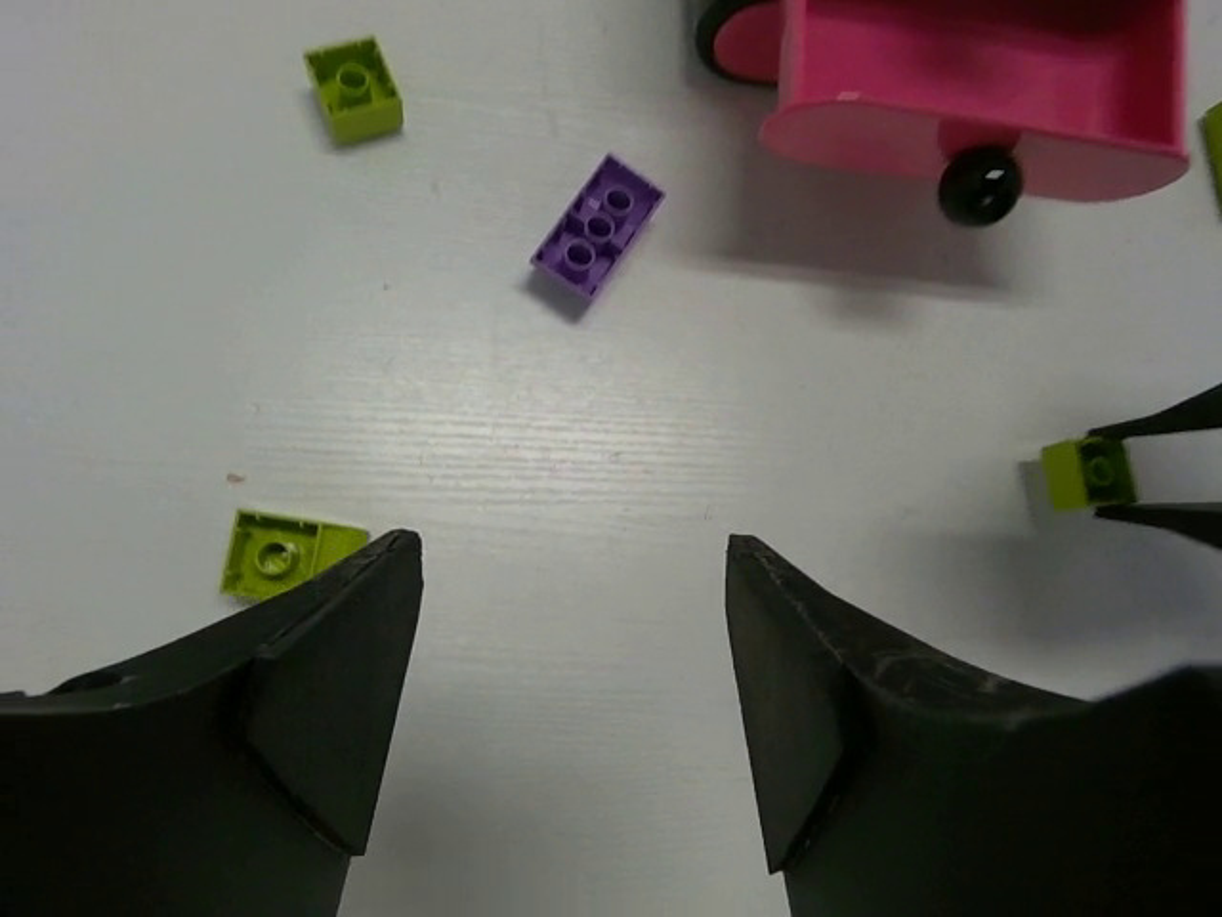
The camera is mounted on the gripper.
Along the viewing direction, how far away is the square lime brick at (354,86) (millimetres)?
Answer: 321 millimetres
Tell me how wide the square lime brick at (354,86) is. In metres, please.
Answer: 0.033 metres
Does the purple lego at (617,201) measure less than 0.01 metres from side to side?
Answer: No
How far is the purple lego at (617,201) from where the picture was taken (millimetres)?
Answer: 335 millimetres
